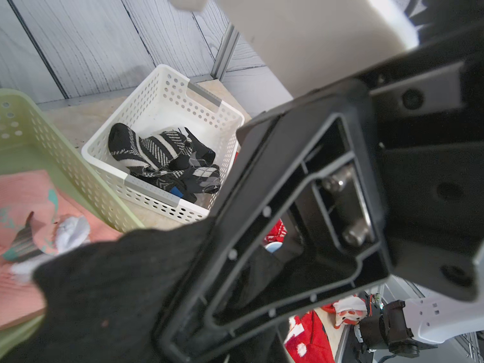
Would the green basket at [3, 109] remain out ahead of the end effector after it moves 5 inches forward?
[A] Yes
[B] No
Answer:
A
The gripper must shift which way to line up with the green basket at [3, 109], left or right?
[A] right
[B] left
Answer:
B
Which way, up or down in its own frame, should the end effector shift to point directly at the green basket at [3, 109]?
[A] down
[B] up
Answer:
B
